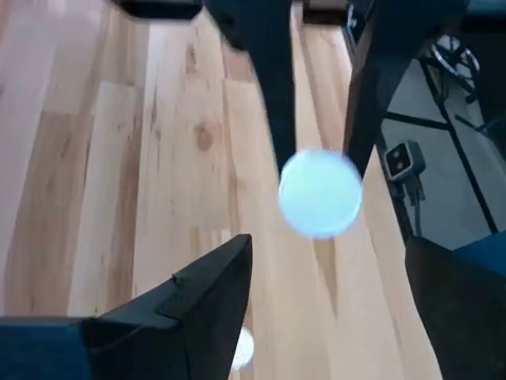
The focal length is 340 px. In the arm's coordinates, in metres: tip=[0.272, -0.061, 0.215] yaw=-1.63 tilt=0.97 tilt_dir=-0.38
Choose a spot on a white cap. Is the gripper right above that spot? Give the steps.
White cap: at (319, 185)
Spot straight below the gripper: (202, 345)
Offset right in the image ≈ -0.011 m, ignoring height (the point only appears right of the landing spot because of the viewpoint)
Offset up in the image ≈ 0.016 m
Image right, in the arm's axes = (cos(yaw), sin(yaw)) = (cos(-1.63), sin(-1.63)) = (-0.059, -0.998)
Image up, in the arm's axes = (-sin(yaw), cos(yaw)) = (0.998, -0.059)
Move = offset right × image right + offset up × image up = -0.011 × (-0.059, -0.998) + 0.016 × (0.998, -0.059) = (0.017, 0.010) m
Goal = tip + move = (0.272, -0.061) + (0.017, 0.010) = (0.289, -0.051) m
Distance to move = √(0.017² + 0.010²) = 0.01972 m
Lined up (within 0.02 m)? 0.01972 < 0.02, so yes
